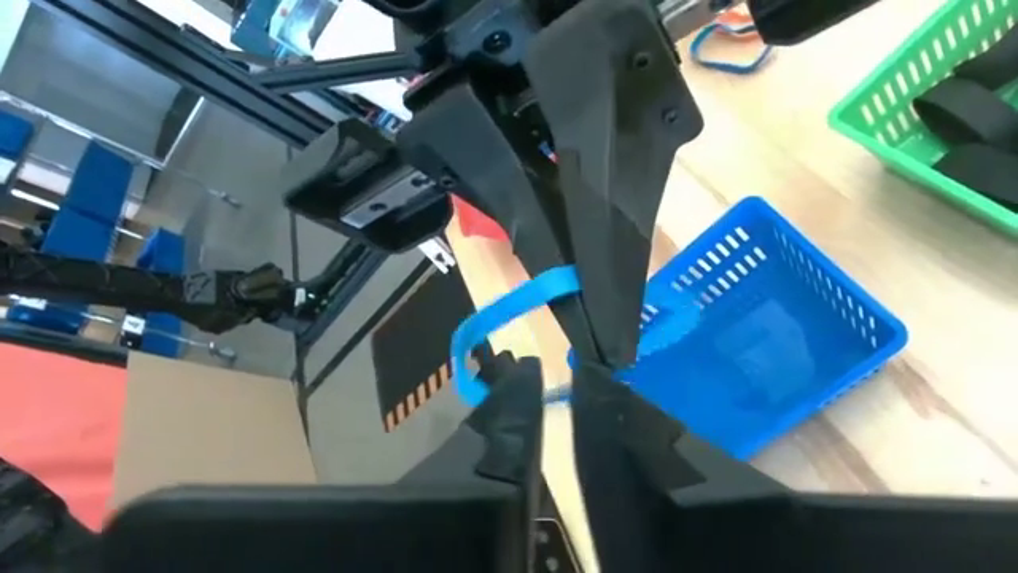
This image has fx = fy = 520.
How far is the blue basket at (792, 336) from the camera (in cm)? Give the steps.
True span ≈ 11.2 cm
Edge pixels: (666, 266), (823, 406)
Span in pixels = √((823 − 666)² + (406 − 266)²) = 210 px
Distance from the camera = focal length × true span / span in pixels = 520 × 11.2 / 210 = 27.7 cm
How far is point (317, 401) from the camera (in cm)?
227.4
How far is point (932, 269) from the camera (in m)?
0.268
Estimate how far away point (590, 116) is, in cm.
12.3
